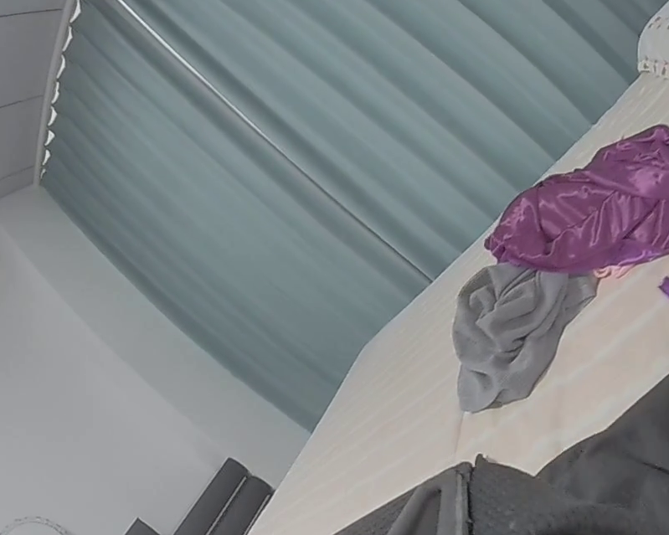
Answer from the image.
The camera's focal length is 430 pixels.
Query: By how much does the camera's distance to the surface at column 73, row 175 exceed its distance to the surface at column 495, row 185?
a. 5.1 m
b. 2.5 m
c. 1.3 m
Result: c.
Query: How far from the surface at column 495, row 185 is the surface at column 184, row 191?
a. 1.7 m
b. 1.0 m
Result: a.
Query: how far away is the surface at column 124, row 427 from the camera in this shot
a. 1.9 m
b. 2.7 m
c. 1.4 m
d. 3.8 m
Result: b.
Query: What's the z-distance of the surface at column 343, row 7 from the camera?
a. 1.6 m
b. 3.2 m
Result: a.
